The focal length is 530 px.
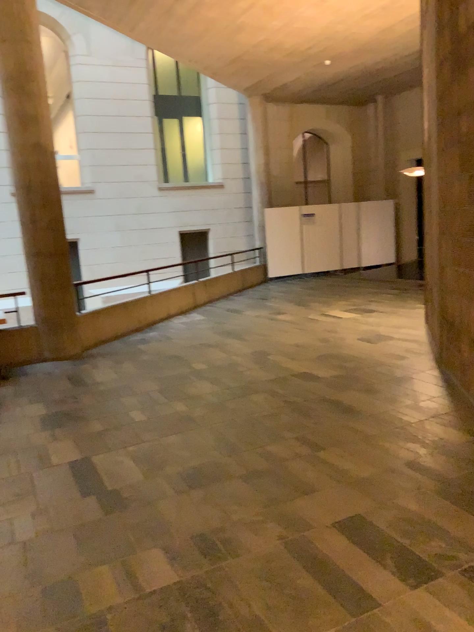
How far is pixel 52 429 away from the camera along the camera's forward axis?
173 inches

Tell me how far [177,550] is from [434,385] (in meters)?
2.96

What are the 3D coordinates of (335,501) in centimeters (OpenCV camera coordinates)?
(55, 105, 295)

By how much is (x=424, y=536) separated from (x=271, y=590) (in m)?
0.83

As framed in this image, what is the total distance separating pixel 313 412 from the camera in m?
4.34

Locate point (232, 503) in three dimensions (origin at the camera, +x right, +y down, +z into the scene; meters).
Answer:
(-0.03, 1.08, 3.00)

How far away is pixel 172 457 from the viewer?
3.69m

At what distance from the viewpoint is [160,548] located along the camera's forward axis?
2635 mm

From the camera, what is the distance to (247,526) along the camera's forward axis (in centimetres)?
277

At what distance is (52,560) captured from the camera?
2615 mm

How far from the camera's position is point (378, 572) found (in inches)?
92.1

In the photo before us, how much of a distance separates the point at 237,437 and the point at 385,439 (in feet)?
3.53

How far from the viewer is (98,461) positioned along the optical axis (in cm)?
370

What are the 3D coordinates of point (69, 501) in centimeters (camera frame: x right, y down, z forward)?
(-102, 113, 319)

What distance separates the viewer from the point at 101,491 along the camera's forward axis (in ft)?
10.7
